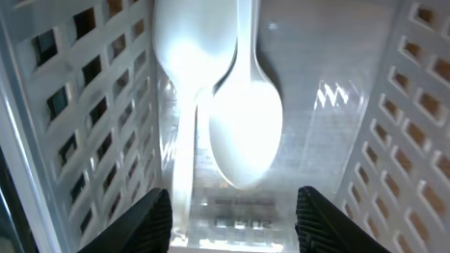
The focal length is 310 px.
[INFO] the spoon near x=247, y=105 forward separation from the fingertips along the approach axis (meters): 0.062
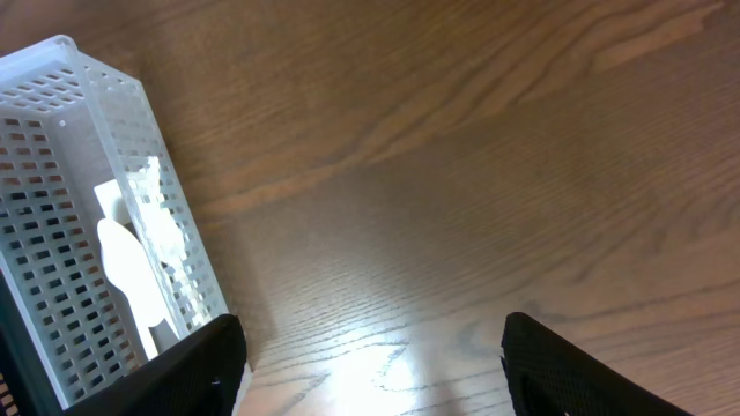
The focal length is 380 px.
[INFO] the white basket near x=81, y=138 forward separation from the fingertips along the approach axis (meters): 0.287
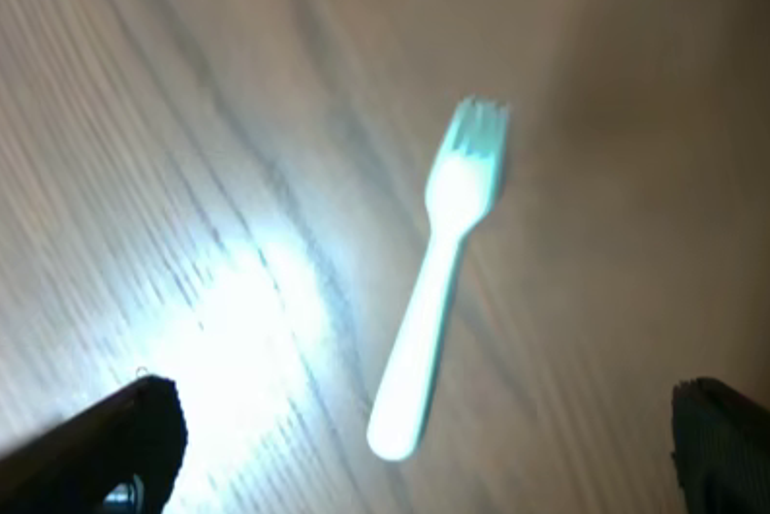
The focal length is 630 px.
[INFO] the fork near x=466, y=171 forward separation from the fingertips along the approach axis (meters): 0.172
